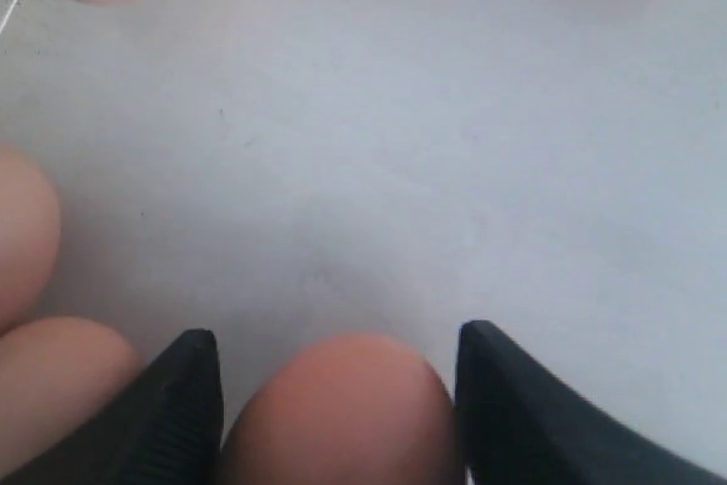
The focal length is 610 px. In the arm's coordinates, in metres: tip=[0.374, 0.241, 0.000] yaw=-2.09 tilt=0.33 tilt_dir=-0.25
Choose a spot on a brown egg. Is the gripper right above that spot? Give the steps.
Brown egg: at (346, 438)
Spot straight below the gripper: (337, 371)
Gap right in the image: about 0.003 m
Gap up in the image: about -0.002 m
Image right, in the arm's axes = (cos(yaw), sin(yaw)) = (cos(-2.09), sin(-2.09)) = (-0.496, -0.868)
Image up, in the arm's axes = (-sin(yaw), cos(yaw)) = (0.868, -0.496)
Move = gap right * image right + gap up * image up = 0.003 * (-0.496, -0.868) + (-0.002) * (0.868, -0.496) = (-0.003, -0.002) m
New position = tip + move = (0.374, 0.241) + (-0.003, -0.002) = (0.371, 0.239) m
Distance to move = sqrt((-0.003)^2 + (-0.002)^2) = 0.004 m
Lined up (within 0.02 m)? 0.004 < 0.02, so yes
